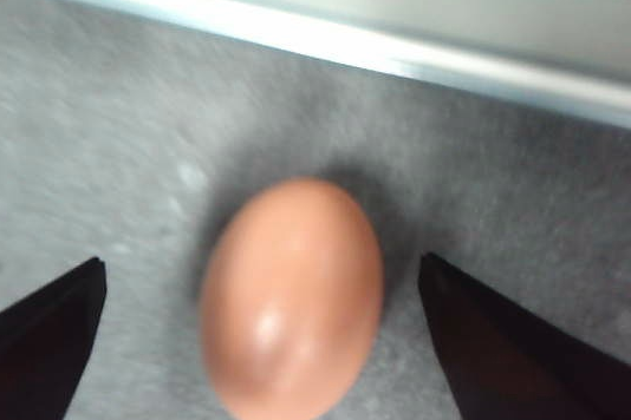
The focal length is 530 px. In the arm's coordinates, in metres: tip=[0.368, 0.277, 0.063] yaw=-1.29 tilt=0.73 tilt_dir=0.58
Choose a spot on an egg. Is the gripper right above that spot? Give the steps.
Egg: pixel (291, 303)
Spot straight below the gripper: (266, 272)
Gap right in the image ~ 0.006 m
Gap up in the image ~ -0.007 m
Image right, in the arm's axes = (cos(yaw), sin(yaw)) = (cos(-1.29), sin(-1.29)) = (0.277, -0.961)
Image up, in the arm's axes = (-sin(yaw), cos(yaw)) = (0.961, 0.277)
Move = gap right * image right + gap up * image up = 0.006 * (0.277, -0.961) + (-0.007) * (0.961, 0.277) = (-0.005, -0.008) m
Goal = tip + move = (0.368, 0.277) + (-0.005, -0.008) = (0.363, 0.269) m
Length of the move = sqrt((-0.005)**2 + (-0.008)**2) = 0.009 m
Lined up (within 0.02 m)? 0.009 < 0.02, so yes
